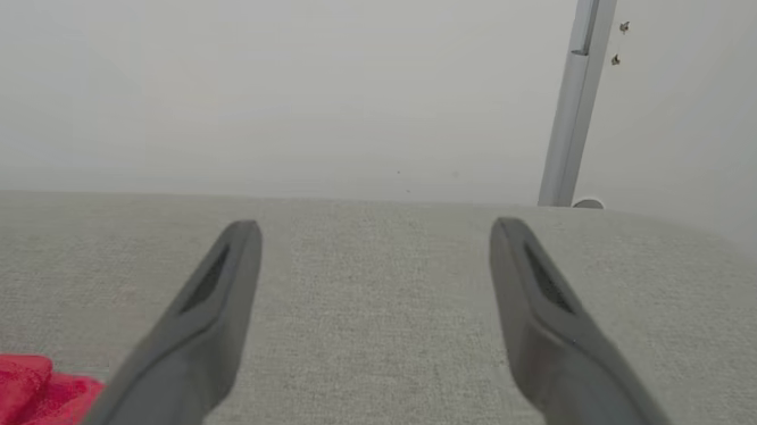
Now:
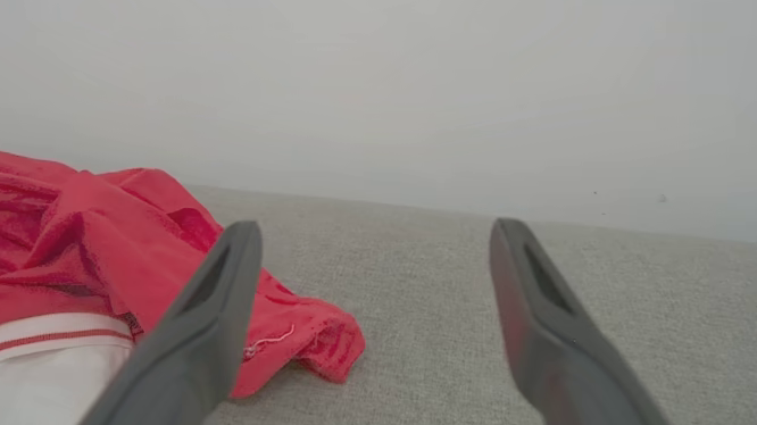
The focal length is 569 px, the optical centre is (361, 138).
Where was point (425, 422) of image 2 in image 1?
hidden
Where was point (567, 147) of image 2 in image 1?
[370, 130]
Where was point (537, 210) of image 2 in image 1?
[350, 189]
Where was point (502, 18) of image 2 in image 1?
[301, 12]
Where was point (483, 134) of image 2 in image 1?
[293, 122]
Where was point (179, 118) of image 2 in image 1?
out of view
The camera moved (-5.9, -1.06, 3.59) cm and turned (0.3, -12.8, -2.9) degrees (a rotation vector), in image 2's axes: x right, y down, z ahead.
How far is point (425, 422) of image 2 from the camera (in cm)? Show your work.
Match in image 1: hidden, so can't triangulate
Estimated depth ≈ 25.0 cm
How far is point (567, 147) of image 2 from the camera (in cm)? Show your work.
Match in image 1: (370, 130)
Lens distortion: small
Without the rotation = (370, 130) rotated by (-0.3, 12.8, 2.9) degrees = (500, 137)
Parallax in x = 500 - 567 = -67 px
Pixels from centre = 500 - 361 = 139 px
Depth = (focal length * move right - pixels from centre * move ahead) / parallax = (569 * (-5.9) - 139 * 3.59) / (-67) = (-3357.1 - 499.01) / (-67) = -3856.11 / (-67) = 57.6 cm
